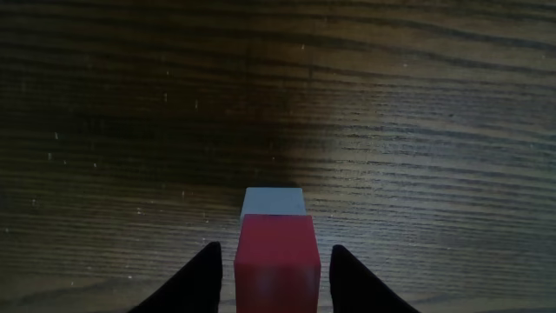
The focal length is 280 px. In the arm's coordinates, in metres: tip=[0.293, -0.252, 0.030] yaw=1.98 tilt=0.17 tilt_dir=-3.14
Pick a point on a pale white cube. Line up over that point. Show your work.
Pale white cube: pixel (274, 202)
Going straight down, the gripper lands at: (272, 261)
Offset right in the picture ≈ 0.001 m
Offset up in the picture ≈ 0.009 m
Picture right, in the arm's axes = (cos(yaw), sin(yaw)) = (cos(1.98), sin(1.98)) = (-0.398, 0.917)
Picture up, in the arm's axes = (-sin(yaw), cos(yaw)) = (-0.917, -0.398)
Move = offset right × picture right + offset up × picture up = 0.001 × (-0.398, 0.917) + 0.009 × (-0.917, -0.398) = (-0.009, -0.003) m
Target = tip + move = (0.293, -0.252) + (-0.009, -0.003) = (0.284, -0.255) m
Length of the move = √((-0.009)² + (-0.003)²) = 0.009 m
Lined up before the move (within 0.02 m)? 0.009 < 0.02, so yes
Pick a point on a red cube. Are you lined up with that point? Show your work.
Red cube: pixel (276, 263)
Going straight down, the gripper lands at: (272, 261)
Offset right in the picture ≈ 0.001 m
Offset up in the picture ≈ 0.008 m
Picture right, in the arm's axes = (cos(yaw), sin(yaw)) = (cos(1.98), sin(1.98)) = (-0.398, 0.917)
Picture up, in the arm's axes = (-sin(yaw), cos(yaw)) = (-0.917, -0.398)
Move = offset right × picture right + offset up × picture up = 0.001 × (-0.398, 0.917) + 0.008 × (-0.917, -0.398) = (-0.008, -0.002) m
Target = tip + move = (0.293, -0.252) + (-0.008, -0.002) = (0.285, -0.254) m
Length of the move = √((-0.008)² + (-0.002)²) = 0.008 m
Lined up (within 0.02 m)? 0.008 < 0.02, so yes
